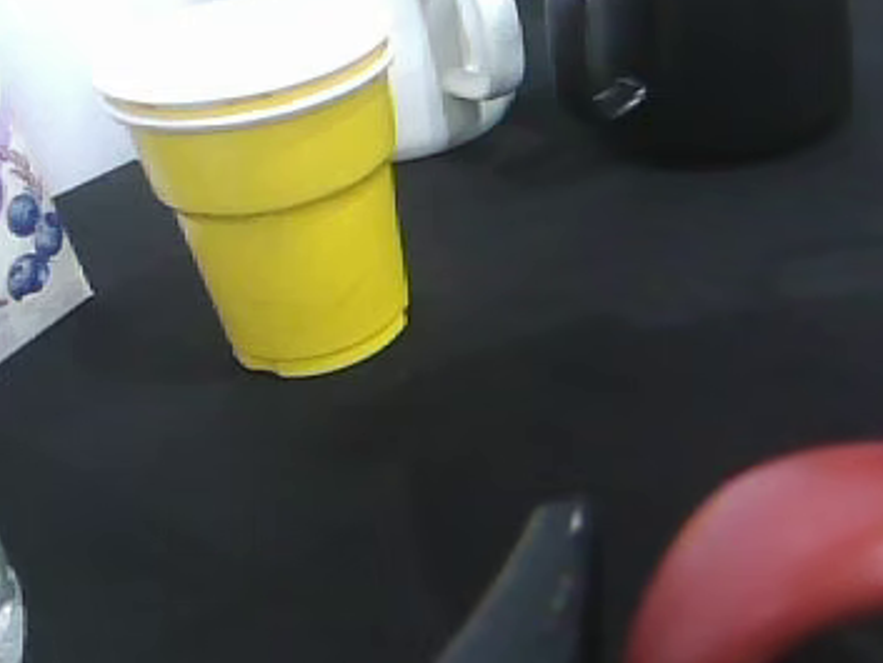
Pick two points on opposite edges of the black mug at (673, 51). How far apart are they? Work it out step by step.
Real size ≈ 10.1 cm
Edge pixels: (551, 51), (851, 51)
Apparent size = 851 - 551 = 300 px
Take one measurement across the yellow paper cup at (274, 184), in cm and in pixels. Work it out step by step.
Real size ≈ 5.7 cm
Edge pixels: (155, 194), (392, 175)
Apparent size = sqrt((392 - 155)^2 + (194 - 175)^2) = 238 px
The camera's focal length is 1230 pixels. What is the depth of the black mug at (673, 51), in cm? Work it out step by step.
Distance from the camera = focal length * real size / apparent size = 1230 * 10.1 / 300 = 41.4 cm
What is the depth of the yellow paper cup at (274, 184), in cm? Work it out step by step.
Distance from the camera = focal length * real size / apparent size = 1230 * 5.7 / 238 = 29.5 cm
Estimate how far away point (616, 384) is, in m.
0.300
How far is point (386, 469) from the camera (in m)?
0.281
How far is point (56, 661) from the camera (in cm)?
24.1
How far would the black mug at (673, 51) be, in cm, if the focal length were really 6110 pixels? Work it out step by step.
Distance from the camera = focal length * real size / apparent size = 6110 * 10.1 / 300 = 205.7 cm
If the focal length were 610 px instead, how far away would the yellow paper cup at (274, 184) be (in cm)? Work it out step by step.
Distance from the camera = focal length * real size / apparent size = 610 * 5.7 / 238 = 14.6 cm
